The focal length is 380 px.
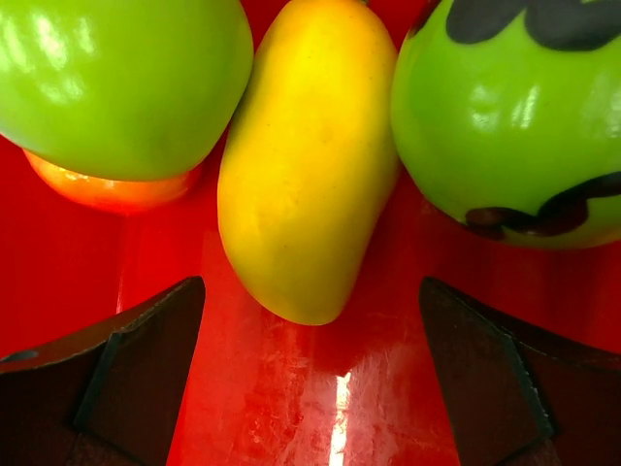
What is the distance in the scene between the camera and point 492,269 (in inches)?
5.78

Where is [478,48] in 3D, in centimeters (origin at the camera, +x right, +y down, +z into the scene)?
(3.4, -3.9, 7.8)

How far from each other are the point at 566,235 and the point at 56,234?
8.80 inches

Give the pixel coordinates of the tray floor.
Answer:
(292, 409)

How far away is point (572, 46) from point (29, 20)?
4.49 inches

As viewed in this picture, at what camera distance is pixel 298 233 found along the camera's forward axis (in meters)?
0.12

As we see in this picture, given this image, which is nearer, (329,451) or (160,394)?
(160,394)

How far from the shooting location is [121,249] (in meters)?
0.23

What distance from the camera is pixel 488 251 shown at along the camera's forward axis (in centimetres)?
14.8

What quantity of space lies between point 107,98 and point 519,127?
0.319ft

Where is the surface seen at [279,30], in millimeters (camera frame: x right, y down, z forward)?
(-12, -69, 126)

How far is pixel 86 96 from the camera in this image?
0.09 m

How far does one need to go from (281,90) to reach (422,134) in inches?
1.94

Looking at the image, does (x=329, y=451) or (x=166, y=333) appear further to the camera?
(x=329, y=451)

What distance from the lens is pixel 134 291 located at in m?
0.23

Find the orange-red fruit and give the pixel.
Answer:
(98, 189)

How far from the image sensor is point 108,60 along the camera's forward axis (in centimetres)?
9.1

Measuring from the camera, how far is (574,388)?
0.06 meters

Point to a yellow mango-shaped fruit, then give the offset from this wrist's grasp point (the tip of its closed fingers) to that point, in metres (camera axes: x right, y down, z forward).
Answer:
(306, 165), offset (-0.001, -0.042, -0.029)

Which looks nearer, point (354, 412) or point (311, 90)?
point (311, 90)
